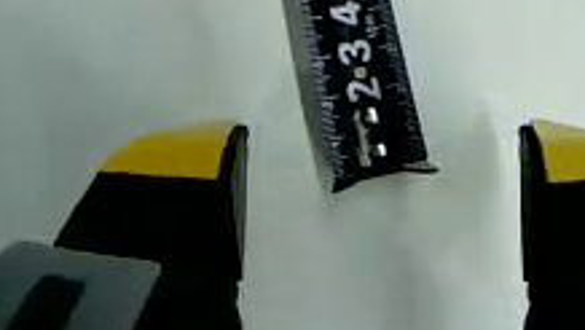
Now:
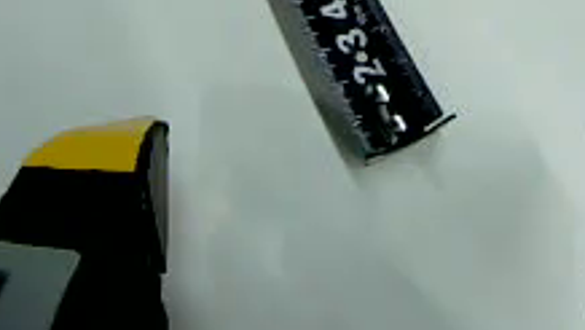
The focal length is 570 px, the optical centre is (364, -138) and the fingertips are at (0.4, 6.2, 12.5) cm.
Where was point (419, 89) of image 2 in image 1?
[411, 124]
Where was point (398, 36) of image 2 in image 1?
[404, 61]
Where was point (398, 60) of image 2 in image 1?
[397, 87]
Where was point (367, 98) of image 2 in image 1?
[354, 121]
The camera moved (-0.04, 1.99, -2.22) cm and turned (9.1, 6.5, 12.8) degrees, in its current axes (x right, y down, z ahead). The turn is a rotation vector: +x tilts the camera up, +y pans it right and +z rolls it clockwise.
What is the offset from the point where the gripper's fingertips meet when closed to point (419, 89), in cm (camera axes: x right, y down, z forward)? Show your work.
Same point in image 1: (411, 124)
Lens distortion: large, but it mostly cancels out here
With the camera's turn undone = (411, 124) rotated by (-9.1, -6.5, -12.8) degrees = (420, 228)
Parallax in y = 228 - 89 = 139 px
Pixels from centre = 228 - (-138) = 366 px
Depth = (focal length × move down - pixels from centre × move ahead) / parallax = (570 × 1.99 - 366 × (-2.22)) / 139 = (1134.3 - (-812.52)) / 139 = 1946.82 / 139 = 14.0 cm
Right of the camera ≈ 1.4 cm
Down from the camera ≈ 5.9 cm
From the fingertips = (right, down, depth) - fingertips = (1.4, 5.9, 14.0) - (0.4, 6.2, 12.5) = (1.0, -0.3, 1.5) cm
If I closed now, would that point be between the fingertips? maybe
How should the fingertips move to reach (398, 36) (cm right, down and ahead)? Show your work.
Same point in image 1: (404, 61)
Lens distortion: small
With the camera's turn undone = (404, 61) rotated by (-9.1, -6.5, -12.8) degrees = (397, 159)
Parallax in y = 159 - 36 = 123 px
Pixels from centre = 159 - (-138) = 297 px
Depth = (focal length × move down - pixels from centre × move ahead) / parallax = (570 × 1.99 - 297 × (-2.22)) / 123 = (1134.3 - (-659.34)) / 123 = 1793.64 / 123 = 14.6 cm
Right of the camera = (x - centre x) × depth / focal length = (398 - 364) × 14.6 / 570 = 0.9 cm
Down from the camera = (y - centre y) × depth / focal length = (36 - (-138)) × 14.6 / 570 = 4.5 cm
From the fingertips = (right, down, depth) - fingertips = (0.9, 4.5, 14.6) - (0.4, 6.2, 12.5) = (0.5, -1.7, 2.1) cm
If I closed now, would that point be between the fingertips? no
